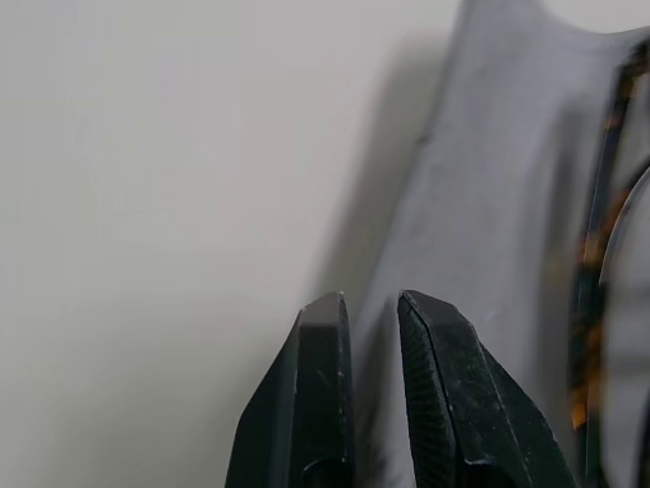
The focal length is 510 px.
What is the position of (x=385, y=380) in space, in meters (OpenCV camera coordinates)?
(0.011, 0.026, 0.095)

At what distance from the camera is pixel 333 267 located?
0.466 ft

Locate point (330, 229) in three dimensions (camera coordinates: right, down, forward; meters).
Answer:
(0.001, -0.004, 0.148)

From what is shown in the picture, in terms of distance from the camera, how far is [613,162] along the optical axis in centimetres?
12.9

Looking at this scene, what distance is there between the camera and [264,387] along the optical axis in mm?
71

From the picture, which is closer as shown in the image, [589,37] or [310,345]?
[310,345]

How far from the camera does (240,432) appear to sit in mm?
65

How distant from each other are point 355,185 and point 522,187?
1.82 inches

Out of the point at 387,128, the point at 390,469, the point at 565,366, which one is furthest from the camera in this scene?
the point at 387,128

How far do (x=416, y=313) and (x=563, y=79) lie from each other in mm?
97

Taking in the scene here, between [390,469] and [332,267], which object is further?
[332,267]

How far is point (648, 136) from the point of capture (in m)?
0.13

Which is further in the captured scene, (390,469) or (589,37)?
(589,37)

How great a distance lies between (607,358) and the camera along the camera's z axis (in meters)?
0.11

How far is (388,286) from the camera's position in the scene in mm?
113

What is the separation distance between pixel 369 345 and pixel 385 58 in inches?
4.03

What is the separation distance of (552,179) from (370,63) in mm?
68

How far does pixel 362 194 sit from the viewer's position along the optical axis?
0.15 metres

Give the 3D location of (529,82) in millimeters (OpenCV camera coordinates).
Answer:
(57, -45, 142)

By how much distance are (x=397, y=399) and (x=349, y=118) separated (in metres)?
0.10

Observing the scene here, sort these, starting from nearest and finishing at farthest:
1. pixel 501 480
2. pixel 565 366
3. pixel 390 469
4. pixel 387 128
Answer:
1. pixel 501 480
2. pixel 390 469
3. pixel 565 366
4. pixel 387 128

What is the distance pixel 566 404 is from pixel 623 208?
0.167 feet

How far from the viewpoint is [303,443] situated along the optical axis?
0.06 metres
